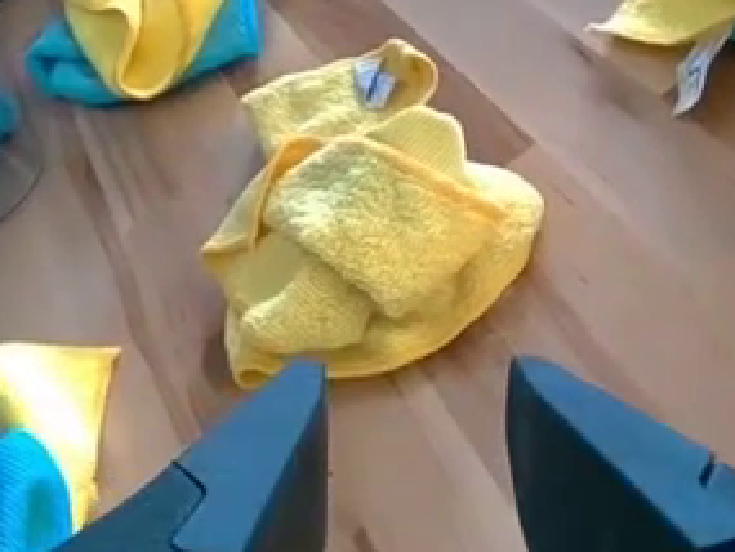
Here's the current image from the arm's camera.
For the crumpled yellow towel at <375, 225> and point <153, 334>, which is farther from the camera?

Point <153, 334> is the more distant one.

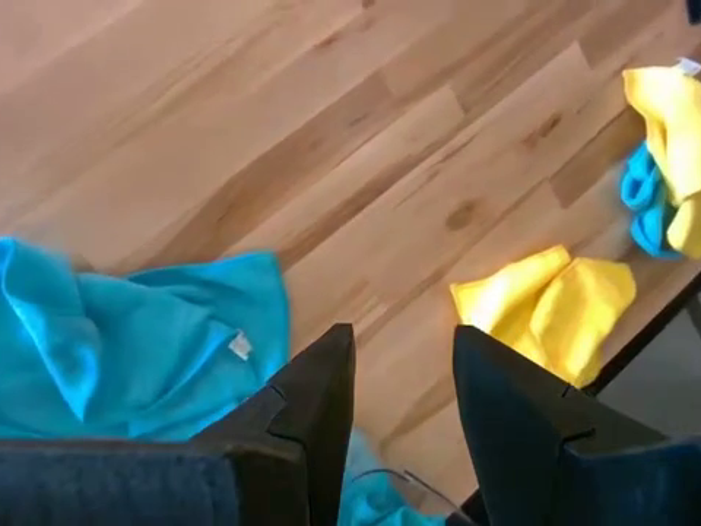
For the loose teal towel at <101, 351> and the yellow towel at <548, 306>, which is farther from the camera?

The yellow towel is the more distant one.

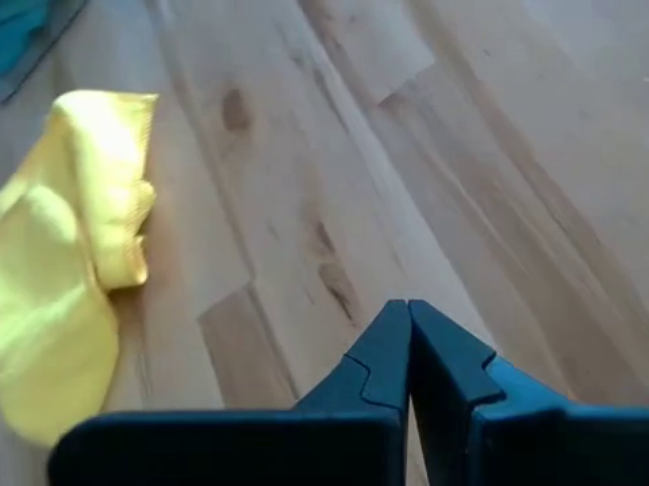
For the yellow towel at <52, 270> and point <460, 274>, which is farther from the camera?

The yellow towel at <52, 270> is the more distant one.

